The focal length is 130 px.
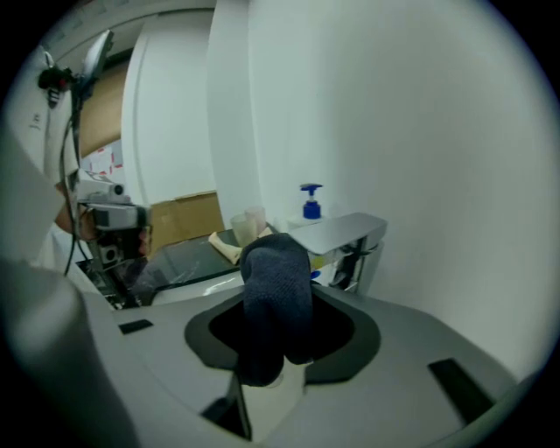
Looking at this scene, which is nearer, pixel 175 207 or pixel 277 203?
pixel 277 203

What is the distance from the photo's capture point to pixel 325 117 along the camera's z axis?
0.196m

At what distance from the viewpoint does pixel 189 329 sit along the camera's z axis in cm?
4.2

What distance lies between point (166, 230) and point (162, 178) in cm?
34.9

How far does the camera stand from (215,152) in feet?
1.617

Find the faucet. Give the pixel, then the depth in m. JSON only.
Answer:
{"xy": [339, 230], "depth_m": 0.107}

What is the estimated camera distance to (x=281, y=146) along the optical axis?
1.197ft

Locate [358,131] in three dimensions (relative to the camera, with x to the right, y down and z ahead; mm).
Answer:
(112, -132, 154)

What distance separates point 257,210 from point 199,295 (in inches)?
12.57

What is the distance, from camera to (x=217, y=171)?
521 millimetres

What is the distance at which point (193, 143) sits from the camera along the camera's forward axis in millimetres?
667

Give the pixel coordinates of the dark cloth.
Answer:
[276,289]

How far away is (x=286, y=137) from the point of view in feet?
1.080

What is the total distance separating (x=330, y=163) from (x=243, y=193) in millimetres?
461

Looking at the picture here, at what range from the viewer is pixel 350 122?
15.9cm

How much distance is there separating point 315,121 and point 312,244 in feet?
0.825

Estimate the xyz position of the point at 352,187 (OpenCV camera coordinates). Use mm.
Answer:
(114, -56, 195)

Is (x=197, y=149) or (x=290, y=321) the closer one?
(x=290, y=321)

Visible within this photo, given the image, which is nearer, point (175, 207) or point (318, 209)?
point (318, 209)
